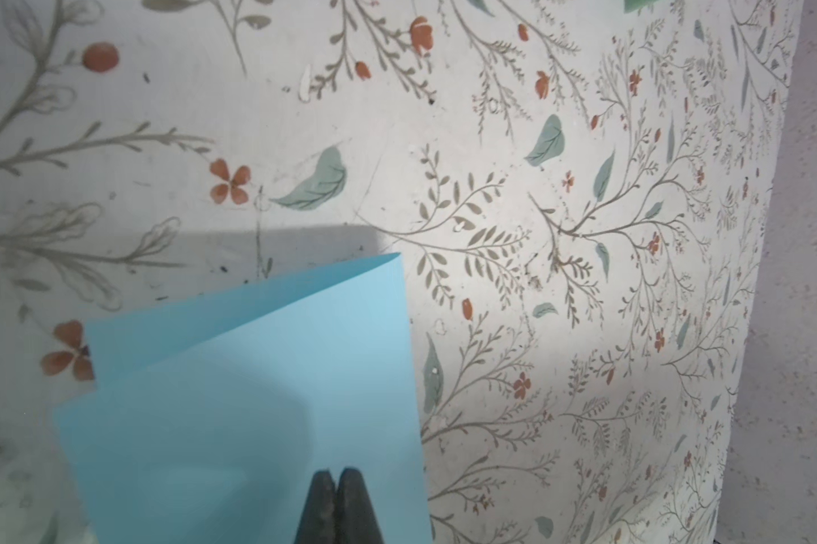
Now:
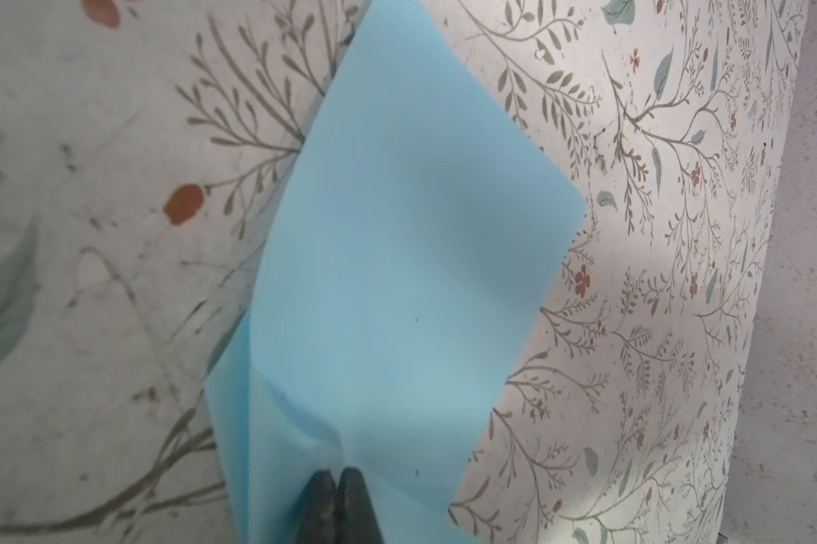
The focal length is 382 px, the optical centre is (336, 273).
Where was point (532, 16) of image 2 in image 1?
[448, 201]
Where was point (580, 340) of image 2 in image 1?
[523, 434]
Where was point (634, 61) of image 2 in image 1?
[567, 183]
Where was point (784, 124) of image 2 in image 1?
[774, 148]
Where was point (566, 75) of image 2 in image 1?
[489, 230]
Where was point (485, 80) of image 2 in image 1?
[403, 273]
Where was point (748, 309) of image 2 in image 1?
[737, 335]
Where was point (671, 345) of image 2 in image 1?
[635, 400]
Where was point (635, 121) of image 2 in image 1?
[573, 231]
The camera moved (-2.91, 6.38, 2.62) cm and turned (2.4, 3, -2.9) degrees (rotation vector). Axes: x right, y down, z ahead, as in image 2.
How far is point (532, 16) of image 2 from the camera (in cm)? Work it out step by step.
Match in image 1: (448, 201)
Lens distortion: small, but non-square pixels can throw off triangulation
Estimated depth ≈ 13.0 cm
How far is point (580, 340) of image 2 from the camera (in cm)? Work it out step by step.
Match in image 1: (523, 434)
Lens distortion: small, but non-square pixels can throw off triangulation
Estimated depth ≈ 17.7 cm
